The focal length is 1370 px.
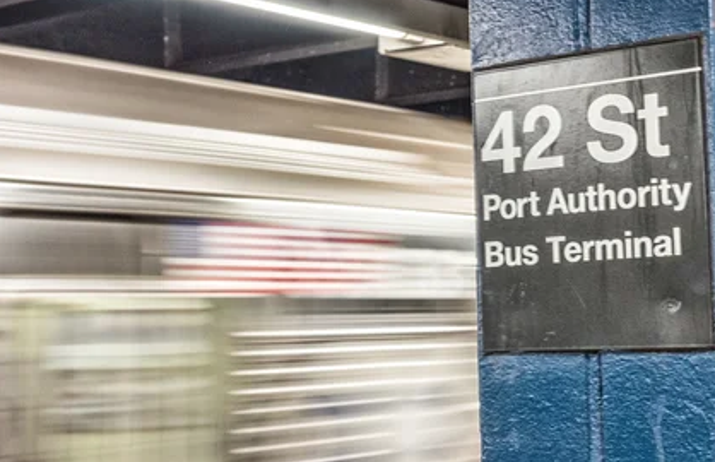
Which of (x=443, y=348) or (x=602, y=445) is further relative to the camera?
(x=443, y=348)

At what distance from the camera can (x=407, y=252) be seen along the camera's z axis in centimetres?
512

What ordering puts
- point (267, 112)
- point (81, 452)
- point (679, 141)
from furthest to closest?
point (267, 112)
point (81, 452)
point (679, 141)

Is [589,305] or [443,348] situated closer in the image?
[589,305]

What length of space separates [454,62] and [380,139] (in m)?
0.83

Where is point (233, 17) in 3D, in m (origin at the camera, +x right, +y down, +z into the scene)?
(-0.70, -1.21, 7.79)

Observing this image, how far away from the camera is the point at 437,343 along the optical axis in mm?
5232

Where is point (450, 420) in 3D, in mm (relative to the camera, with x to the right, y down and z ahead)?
(363, 735, 5337)

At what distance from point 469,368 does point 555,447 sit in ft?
9.36

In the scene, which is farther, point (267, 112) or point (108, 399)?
point (267, 112)

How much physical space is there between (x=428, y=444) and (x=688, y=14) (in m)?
3.05

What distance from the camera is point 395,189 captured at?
5081mm

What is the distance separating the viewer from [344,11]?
4.66 metres

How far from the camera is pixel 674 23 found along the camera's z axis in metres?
2.45

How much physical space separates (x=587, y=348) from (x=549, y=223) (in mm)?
240

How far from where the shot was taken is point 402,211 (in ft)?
16.7

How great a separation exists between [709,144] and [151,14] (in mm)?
5314

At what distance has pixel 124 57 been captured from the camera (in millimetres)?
7279

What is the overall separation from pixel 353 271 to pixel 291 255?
322mm

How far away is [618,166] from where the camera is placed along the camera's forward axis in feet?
8.11

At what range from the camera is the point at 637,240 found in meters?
2.44

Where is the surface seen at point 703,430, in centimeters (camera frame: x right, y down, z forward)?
(60, 35, 238)

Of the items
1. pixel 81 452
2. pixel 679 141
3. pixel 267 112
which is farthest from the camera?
pixel 267 112
